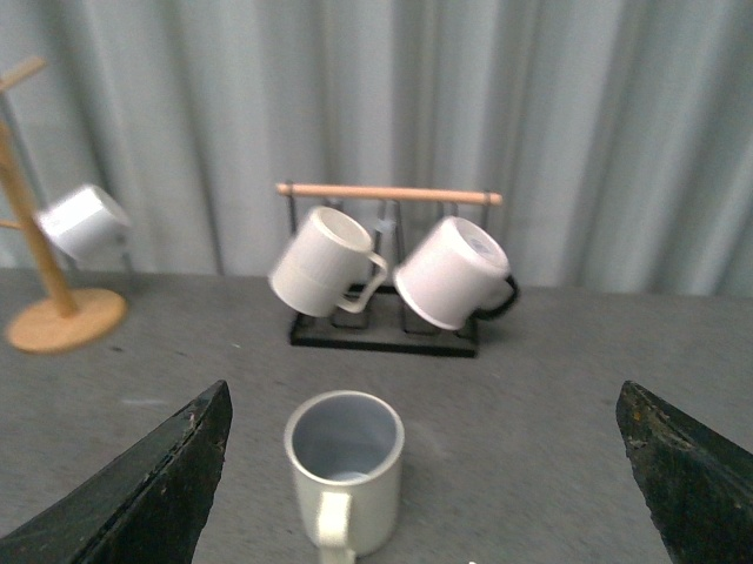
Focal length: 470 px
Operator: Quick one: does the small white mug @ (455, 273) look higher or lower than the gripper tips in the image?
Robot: higher
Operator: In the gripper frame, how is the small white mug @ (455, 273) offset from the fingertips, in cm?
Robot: right by 6.8 centimeters, down by 14.9 centimeters, forward by 33.1 centimeters
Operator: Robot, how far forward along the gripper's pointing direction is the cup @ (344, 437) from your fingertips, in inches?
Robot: 7.7 inches
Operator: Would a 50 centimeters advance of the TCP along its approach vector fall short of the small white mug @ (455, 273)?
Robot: no
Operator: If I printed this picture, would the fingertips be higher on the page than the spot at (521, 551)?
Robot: yes
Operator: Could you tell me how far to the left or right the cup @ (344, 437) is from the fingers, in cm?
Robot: left by 3.6 centimeters
